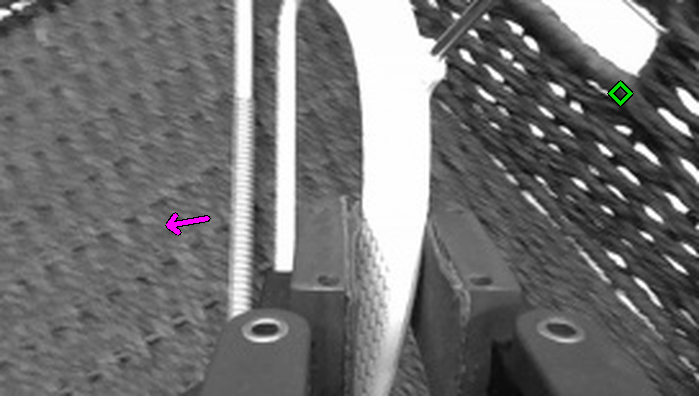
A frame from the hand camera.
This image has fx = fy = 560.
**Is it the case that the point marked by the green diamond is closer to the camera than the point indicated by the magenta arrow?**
Yes.

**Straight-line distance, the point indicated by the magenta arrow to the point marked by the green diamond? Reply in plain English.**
Straight-line distance, the point indicated by the magenta arrow to the point marked by the green diamond: 0.16 metres.

